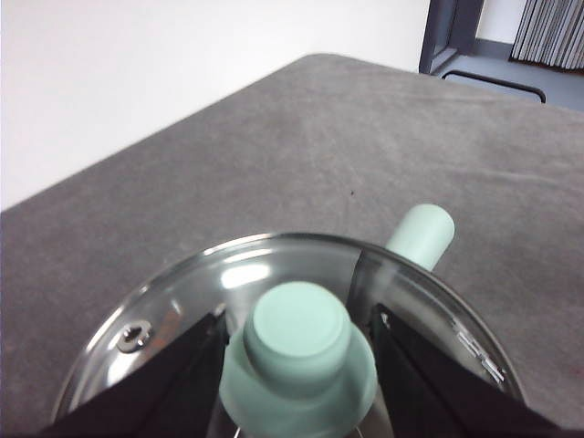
- depth reading for the lid at (228, 276): 0.200 m.
- L/R of the lid at (228, 276) w.r.t. gripper: Left.
